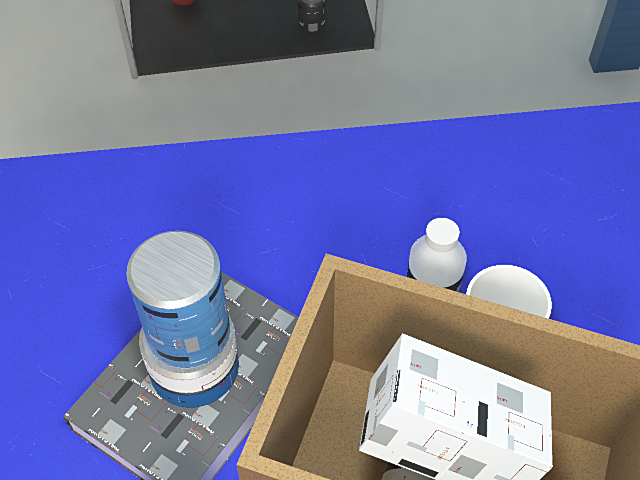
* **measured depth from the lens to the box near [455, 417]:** 0.668 m
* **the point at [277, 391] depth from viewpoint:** 0.723 m
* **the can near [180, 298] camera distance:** 0.720 m
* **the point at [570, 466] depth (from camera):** 0.861 m
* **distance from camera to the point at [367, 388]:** 0.907 m
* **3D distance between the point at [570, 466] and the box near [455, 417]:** 0.249 m
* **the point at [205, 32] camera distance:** 2.331 m
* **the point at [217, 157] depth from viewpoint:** 1.077 m
